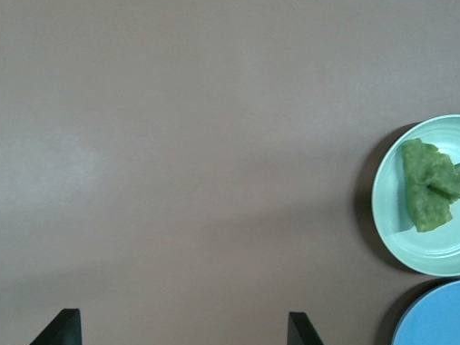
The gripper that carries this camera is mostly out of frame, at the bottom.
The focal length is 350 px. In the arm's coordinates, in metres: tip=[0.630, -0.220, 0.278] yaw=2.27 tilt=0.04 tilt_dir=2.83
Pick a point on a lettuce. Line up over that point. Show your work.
Lettuce: at (432, 183)
Spot straight below the gripper: (191, 230)
Error right in the picture ≈ 0.293 m
Error up in the picture ≈ 0.054 m
Picture right, in the arm's axes = (cos(yaw), sin(yaw)) = (cos(2.27), sin(2.27)) = (-0.644, 0.765)
Picture up, in the arm's axes = (-sin(yaw), cos(yaw)) = (-0.765, -0.644)
Move = error right × picture right + error up × picture up = 0.293 × (-0.644, 0.765) + 0.054 × (-0.765, -0.644) = (-0.230, 0.189) m
New position = tip + move = (0.630, -0.220) + (-0.230, 0.189) = (0.400, -0.031) m
Length of the move = √((-0.230)² + 0.189²) = 0.298 m
Already lined up (within 0.02 m)? 0.298 ≥ 0.02, so no
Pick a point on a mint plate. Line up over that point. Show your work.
Mint plate: at (458, 247)
Spot straight below the gripper: (191, 230)
Error right in the picture ≈ 0.342 m
Error up in the picture ≈ -0.030 m
Picture right, in the arm's axes = (cos(yaw), sin(yaw)) = (cos(2.27), sin(2.27)) = (-0.644, 0.765)
Picture up, in the arm's axes = (-sin(yaw), cos(yaw)) = (-0.765, -0.644)
Move = error right × picture right + error up × picture up = 0.342 × (-0.644, 0.765) + (-0.030) × (-0.765, -0.644) = (-0.197, 0.281) m
New position = tip + move = (0.630, -0.220) + (-0.197, 0.281) = (0.433, 0.061) m
Length of the move = √((-0.197)² + 0.281²) = 0.343 m
Already lined up (within 0.02 m)? 0.343 ≥ 0.02, so no
